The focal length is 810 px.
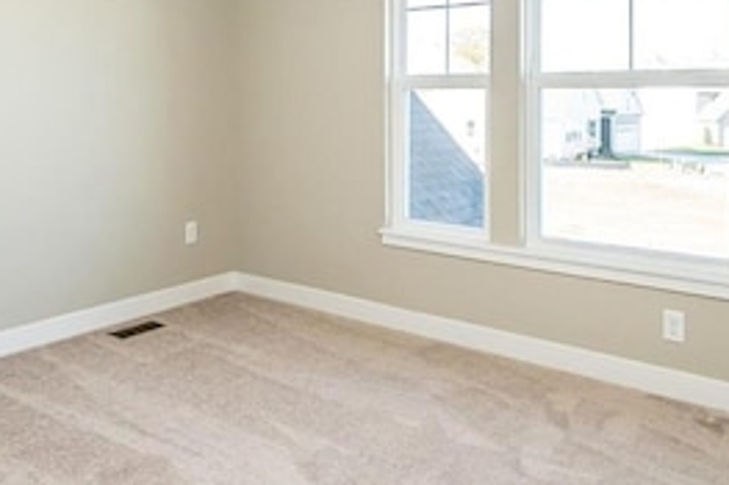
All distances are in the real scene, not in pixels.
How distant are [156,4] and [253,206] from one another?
4.40 ft

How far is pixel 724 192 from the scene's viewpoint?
3.35 m

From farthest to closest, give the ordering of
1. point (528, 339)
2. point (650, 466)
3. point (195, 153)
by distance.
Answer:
point (195, 153)
point (528, 339)
point (650, 466)

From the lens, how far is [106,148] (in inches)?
166

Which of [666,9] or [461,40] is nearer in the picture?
[666,9]

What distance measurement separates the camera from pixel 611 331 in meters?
3.62

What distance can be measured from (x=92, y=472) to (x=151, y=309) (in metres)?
1.78

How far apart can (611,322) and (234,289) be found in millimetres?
2327

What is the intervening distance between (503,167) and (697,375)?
3.91ft

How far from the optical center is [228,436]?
309 centimetres

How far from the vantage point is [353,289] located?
4513 mm

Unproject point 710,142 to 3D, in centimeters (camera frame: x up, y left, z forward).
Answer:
(42, -141, 335)

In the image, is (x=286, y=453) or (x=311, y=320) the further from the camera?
(x=311, y=320)

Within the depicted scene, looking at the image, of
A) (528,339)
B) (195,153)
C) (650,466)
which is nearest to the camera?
(650,466)

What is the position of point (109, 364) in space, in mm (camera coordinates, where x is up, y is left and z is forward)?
(-524, 1151, 3762)

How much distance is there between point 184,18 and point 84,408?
2.28m

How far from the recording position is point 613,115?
3.59 meters

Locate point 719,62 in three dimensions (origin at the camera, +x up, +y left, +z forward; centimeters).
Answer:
(74, -143, 326)

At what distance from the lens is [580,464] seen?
294cm

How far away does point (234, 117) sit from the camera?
4934 millimetres

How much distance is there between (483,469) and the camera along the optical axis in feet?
9.51

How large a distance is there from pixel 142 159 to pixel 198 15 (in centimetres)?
92

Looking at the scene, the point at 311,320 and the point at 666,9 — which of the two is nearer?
the point at 666,9
